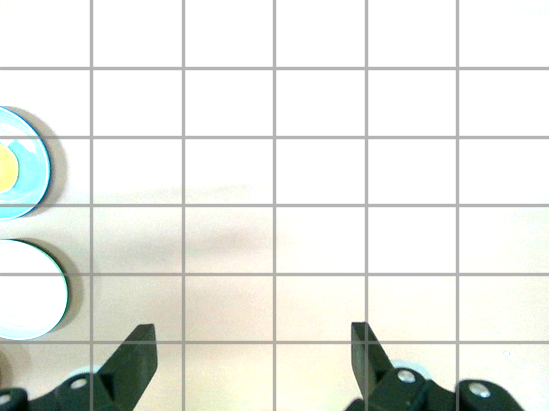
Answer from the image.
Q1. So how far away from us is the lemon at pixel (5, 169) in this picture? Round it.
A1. roughly 0.55 m

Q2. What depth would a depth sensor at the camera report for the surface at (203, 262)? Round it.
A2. roughly 0.62 m

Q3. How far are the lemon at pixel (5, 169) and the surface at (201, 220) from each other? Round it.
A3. roughly 0.33 m

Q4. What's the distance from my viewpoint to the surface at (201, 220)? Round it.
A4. roughly 0.61 m

